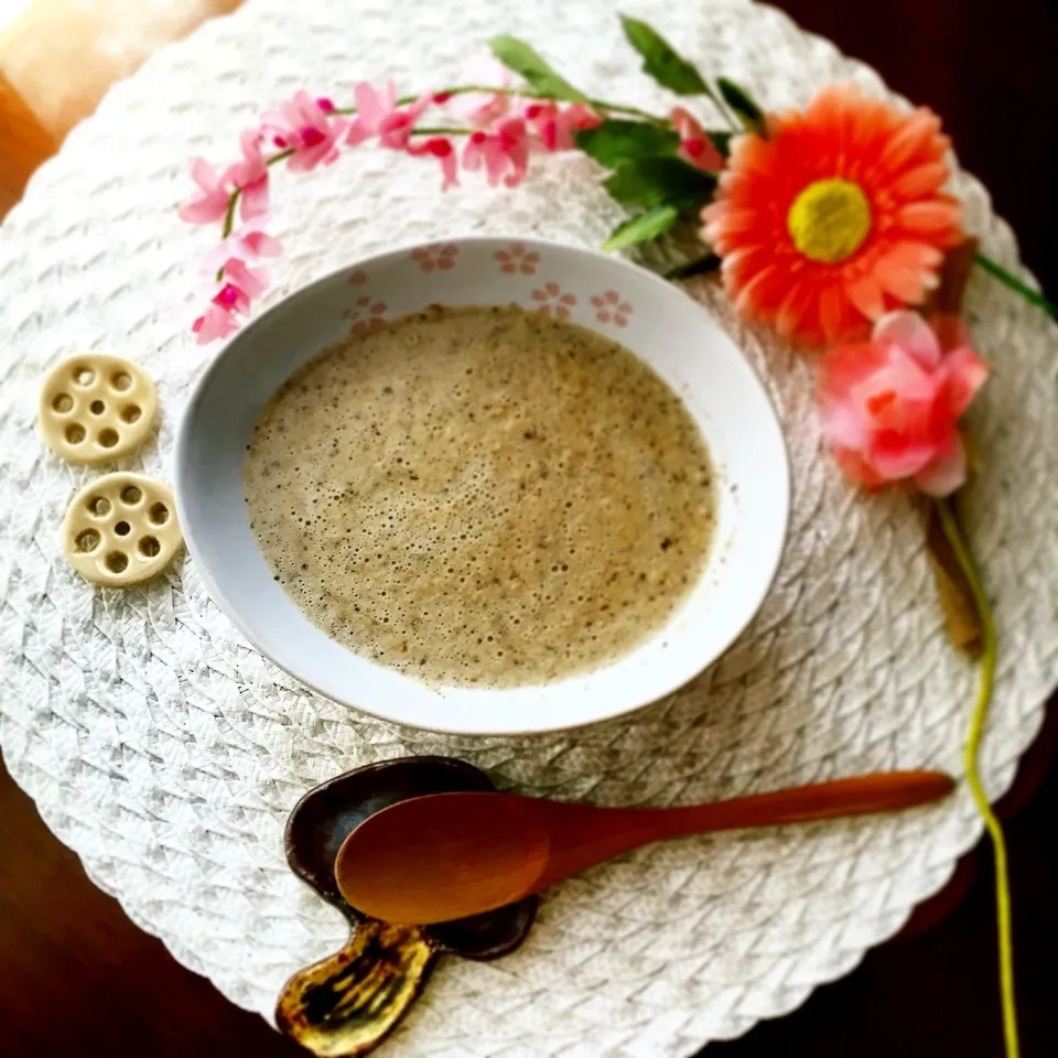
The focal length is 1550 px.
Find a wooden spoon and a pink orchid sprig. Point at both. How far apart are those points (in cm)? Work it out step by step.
Wooden spoon: at (559, 838), depth: about 48.6 cm
Pink orchid sprig: at (356, 126), depth: about 50.3 cm
Gap in the image plane: about 23.6 cm
Depth gap = 50.3 - 48.6 = 1.7 cm
Straight-line distance = sqrt(gap in the image plane^2 + depth gap^2) = sqrt(23.6^2 + 1.7^2) = 23.7 cm
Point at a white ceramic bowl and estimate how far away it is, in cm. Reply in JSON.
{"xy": [541, 291], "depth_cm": 51.0}
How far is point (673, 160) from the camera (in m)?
0.513
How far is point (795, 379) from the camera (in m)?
0.522
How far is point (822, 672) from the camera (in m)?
0.508
